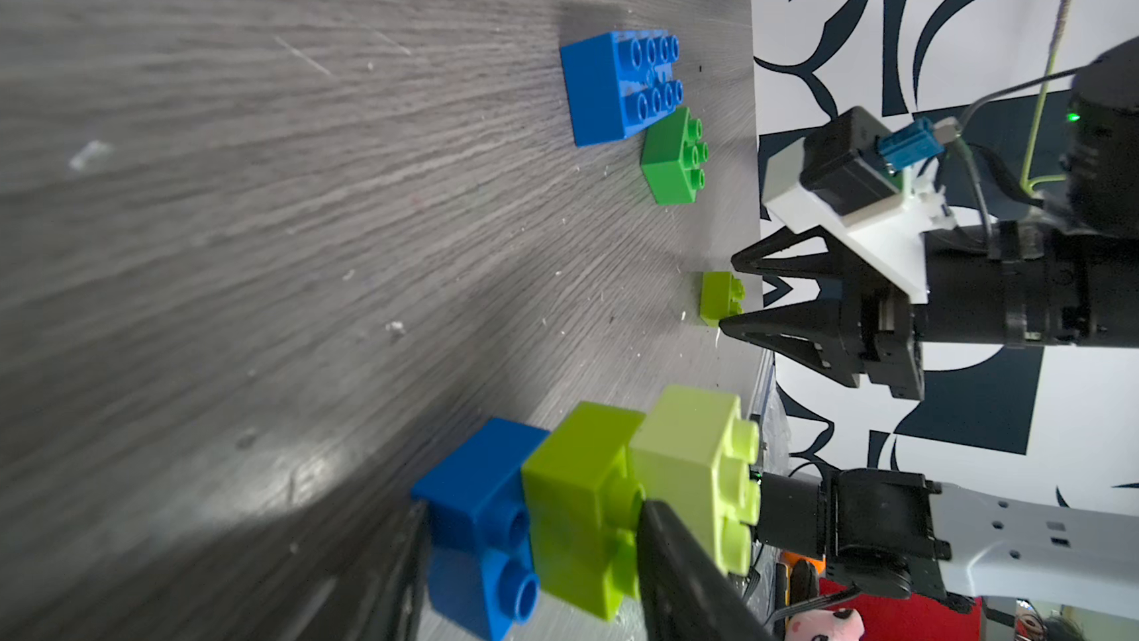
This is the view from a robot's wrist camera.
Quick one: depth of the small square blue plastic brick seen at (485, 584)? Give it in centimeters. 7.7 centimeters.
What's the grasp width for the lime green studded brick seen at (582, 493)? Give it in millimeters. 21 millimeters.
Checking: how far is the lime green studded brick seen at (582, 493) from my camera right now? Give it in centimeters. 8.0 centimeters.
